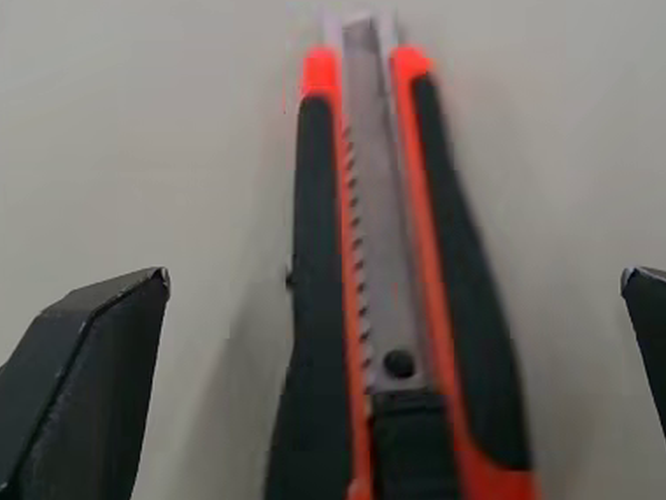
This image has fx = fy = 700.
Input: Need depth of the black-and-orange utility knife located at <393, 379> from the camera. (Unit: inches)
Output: 3.9
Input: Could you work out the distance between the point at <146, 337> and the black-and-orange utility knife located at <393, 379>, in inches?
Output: 1.4
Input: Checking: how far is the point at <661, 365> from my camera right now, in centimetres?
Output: 9.1
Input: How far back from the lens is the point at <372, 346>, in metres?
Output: 0.104
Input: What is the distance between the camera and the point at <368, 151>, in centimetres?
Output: 13.2
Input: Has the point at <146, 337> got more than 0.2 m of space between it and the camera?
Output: No.
